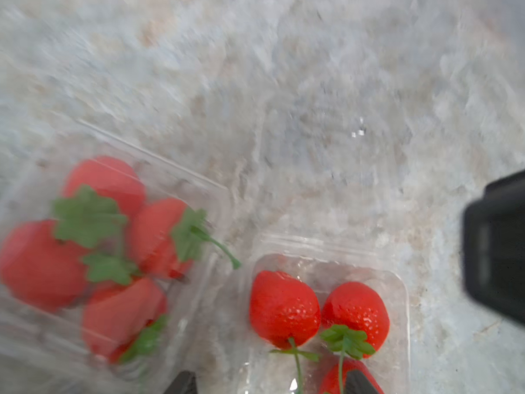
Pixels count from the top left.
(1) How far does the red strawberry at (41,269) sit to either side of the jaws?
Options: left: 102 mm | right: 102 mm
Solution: left: 102 mm
